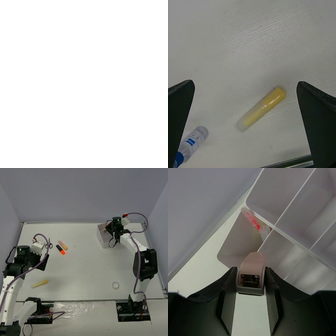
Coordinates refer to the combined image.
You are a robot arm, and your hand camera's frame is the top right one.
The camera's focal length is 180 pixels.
How close are the fingertips to the blue label at (190, 143), distance-wise? Roughly is fine. 9 inches
how far the yellow highlighter at (260, 109) from gripper fingers
Roughly is fine. 8 inches
